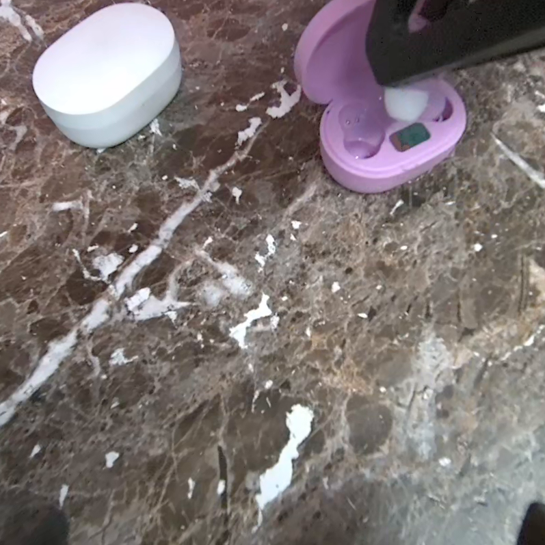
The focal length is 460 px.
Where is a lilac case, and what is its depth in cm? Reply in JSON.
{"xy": [366, 165], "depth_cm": 17.0}
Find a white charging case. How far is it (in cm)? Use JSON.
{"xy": [107, 76], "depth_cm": 17.4}
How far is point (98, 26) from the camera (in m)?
0.184
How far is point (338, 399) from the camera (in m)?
0.155
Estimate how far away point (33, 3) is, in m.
0.224
